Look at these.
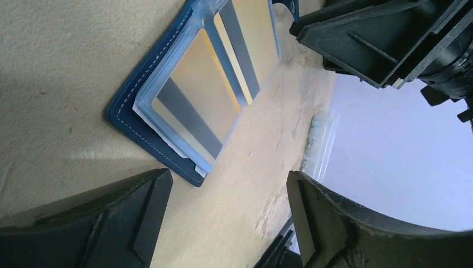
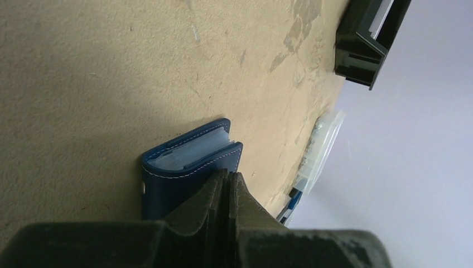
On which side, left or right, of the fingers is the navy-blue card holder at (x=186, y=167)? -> left
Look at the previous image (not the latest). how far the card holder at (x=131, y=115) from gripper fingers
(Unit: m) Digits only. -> 0.066
